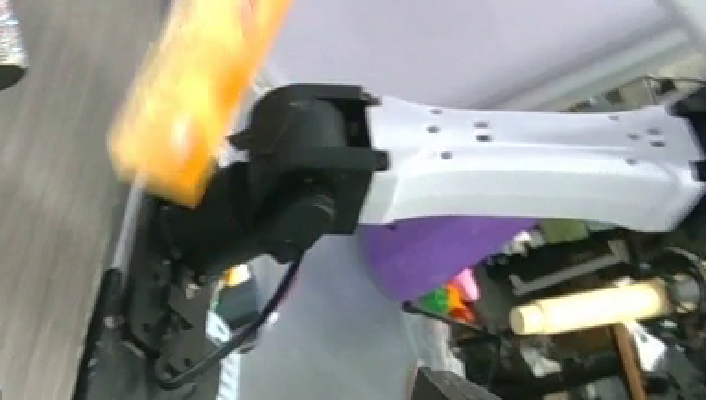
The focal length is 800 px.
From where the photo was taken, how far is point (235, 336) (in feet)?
1.670

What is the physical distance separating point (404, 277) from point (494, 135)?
402 mm

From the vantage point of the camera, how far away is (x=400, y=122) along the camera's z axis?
475mm

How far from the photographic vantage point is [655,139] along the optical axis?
19.52 inches

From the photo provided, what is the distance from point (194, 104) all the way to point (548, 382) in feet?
11.330

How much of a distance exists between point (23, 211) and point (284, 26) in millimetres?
422

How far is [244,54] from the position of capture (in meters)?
0.168

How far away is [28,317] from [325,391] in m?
0.319

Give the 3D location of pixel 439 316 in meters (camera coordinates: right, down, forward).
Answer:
(0.095, 0.132, 0.919)

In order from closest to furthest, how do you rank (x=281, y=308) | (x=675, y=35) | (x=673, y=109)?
(x=673, y=109), (x=281, y=308), (x=675, y=35)

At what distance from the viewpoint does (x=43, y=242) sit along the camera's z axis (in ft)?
1.349

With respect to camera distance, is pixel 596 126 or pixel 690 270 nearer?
pixel 596 126

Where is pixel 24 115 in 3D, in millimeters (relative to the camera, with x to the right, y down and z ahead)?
(-188, -50, 441)

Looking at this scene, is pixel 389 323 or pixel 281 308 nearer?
pixel 281 308

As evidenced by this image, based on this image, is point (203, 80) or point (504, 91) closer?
point (203, 80)

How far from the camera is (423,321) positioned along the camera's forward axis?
95.0 centimetres

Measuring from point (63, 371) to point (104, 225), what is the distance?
108 mm

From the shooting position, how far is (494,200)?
1.590 ft

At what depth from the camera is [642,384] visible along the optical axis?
2906 millimetres

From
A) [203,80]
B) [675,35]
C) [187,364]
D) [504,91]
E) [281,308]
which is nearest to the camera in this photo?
[203,80]

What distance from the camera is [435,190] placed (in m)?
0.472

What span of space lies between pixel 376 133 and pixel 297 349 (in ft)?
0.780

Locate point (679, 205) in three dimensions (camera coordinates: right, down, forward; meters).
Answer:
(0.183, 0.005, 0.492)
